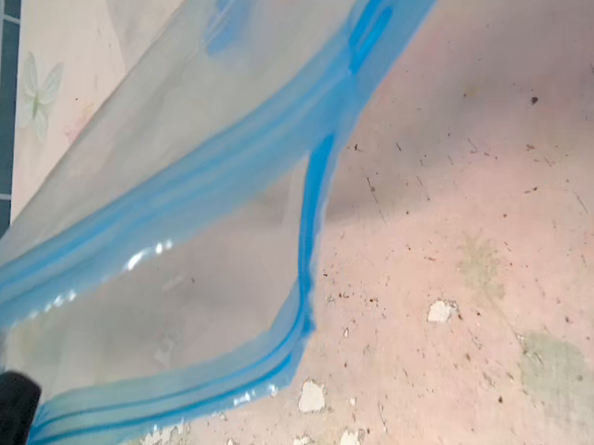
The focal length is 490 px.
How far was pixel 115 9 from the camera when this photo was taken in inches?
18.92

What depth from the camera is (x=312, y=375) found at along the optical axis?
29.3 cm

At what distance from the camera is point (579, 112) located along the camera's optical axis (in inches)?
7.89

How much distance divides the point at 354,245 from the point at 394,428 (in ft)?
0.309

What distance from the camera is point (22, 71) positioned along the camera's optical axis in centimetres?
62.3

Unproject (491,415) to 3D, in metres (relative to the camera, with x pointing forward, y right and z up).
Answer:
(0.219, 0.092, -0.084)

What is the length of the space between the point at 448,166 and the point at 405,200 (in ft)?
0.095

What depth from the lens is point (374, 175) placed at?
271mm

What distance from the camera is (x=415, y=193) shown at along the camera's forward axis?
0.829ft

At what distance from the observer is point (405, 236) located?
0.837 ft

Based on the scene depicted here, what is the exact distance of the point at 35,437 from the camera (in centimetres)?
19.6

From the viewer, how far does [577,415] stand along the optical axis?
194 millimetres

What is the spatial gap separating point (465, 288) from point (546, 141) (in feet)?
0.245

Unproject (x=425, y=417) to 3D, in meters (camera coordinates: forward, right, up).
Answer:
(0.242, 0.067, -0.093)

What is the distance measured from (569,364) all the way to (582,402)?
0.048 feet

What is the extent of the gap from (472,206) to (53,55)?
512mm

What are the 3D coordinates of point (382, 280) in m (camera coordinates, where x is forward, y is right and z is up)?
(0.263, 0.049, -0.030)
